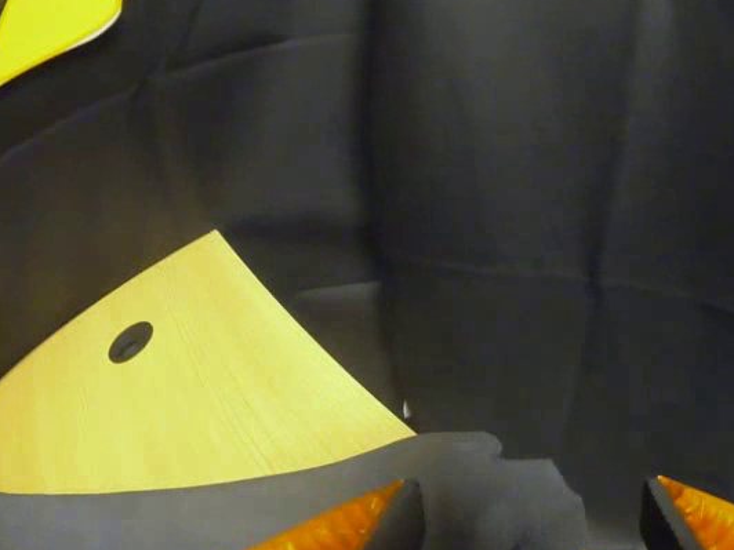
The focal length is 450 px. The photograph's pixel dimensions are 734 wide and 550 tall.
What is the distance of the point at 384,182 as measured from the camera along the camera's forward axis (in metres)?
0.54

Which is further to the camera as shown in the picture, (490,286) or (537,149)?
(490,286)

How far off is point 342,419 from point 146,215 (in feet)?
1.15

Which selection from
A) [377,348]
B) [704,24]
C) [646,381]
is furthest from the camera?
[377,348]

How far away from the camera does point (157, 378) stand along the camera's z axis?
338mm

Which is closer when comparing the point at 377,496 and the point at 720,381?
the point at 377,496

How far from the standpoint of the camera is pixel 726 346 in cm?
35.8

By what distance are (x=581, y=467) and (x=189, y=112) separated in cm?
77.5

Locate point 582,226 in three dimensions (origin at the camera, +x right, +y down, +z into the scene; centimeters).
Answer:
(22.0, -6.0, 41.7)

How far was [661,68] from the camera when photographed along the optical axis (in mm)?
294

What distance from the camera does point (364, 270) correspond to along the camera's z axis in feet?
2.01

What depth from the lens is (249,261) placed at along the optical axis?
1.856ft

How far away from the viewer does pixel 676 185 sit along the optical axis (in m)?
0.33

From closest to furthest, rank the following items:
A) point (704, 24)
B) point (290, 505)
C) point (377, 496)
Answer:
point (377, 496) < point (290, 505) < point (704, 24)

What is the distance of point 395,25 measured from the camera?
0.42 meters

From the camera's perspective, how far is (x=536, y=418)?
1.928 feet

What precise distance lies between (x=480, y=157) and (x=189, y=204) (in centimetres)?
33.4

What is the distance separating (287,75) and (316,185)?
0.16m

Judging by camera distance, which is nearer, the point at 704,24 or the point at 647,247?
the point at 704,24

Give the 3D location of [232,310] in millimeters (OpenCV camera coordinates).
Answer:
(-124, 34, 389)

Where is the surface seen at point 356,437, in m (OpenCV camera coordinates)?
(-0.011, 0.107, 0.248)

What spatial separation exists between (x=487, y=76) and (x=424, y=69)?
0.07 metres
